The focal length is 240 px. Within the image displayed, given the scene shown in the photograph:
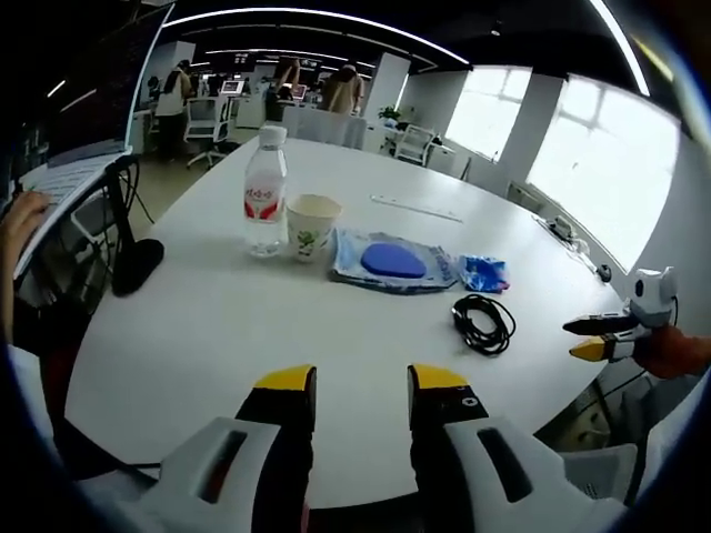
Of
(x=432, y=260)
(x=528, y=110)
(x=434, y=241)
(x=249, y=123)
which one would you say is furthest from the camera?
(x=249, y=123)

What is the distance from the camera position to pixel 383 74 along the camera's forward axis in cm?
409.3

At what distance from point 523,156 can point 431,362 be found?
3.279 metres

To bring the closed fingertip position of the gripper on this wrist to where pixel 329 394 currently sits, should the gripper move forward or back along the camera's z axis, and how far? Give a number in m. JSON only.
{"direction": "forward", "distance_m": 0.070}

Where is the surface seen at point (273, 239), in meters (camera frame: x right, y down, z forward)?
(-0.119, -0.034, 0.299)

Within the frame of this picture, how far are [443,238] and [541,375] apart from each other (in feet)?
1.199

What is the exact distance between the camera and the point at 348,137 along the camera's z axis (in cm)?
107.7

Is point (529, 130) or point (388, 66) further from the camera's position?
point (388, 66)

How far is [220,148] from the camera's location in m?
2.375

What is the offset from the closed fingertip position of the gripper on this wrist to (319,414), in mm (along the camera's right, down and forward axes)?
(-36, 83, 52)

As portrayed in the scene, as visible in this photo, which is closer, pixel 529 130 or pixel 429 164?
pixel 529 130

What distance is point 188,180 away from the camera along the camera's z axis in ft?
6.181

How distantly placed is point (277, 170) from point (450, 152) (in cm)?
354.4

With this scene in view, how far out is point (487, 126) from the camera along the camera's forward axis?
2899mm

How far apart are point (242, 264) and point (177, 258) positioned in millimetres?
104

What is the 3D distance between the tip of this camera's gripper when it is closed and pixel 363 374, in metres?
0.115

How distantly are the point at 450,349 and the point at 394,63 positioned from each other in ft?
19.900

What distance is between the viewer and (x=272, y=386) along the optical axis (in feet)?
0.273

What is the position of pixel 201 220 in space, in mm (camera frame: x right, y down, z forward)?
(-277, -77, 330)

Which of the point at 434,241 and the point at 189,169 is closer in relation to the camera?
the point at 434,241

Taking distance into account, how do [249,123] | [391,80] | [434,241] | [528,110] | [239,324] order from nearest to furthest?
1. [239,324]
2. [434,241]
3. [528,110]
4. [249,123]
5. [391,80]

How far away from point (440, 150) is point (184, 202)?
348.0cm

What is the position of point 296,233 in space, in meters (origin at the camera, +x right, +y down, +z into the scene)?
(-0.086, -0.040, 0.293)

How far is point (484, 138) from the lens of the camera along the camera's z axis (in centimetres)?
298.8

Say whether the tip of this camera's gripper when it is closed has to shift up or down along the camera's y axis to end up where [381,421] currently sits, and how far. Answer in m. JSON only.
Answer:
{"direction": "down", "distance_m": 0.096}

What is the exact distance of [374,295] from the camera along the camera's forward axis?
1.030ft

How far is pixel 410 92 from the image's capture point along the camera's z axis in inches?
193.38
